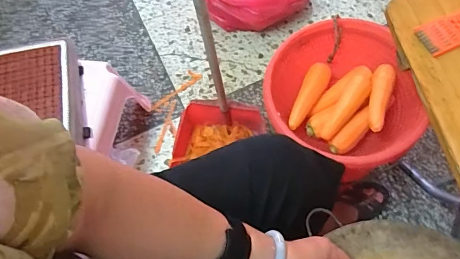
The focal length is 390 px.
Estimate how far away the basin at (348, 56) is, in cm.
88.3
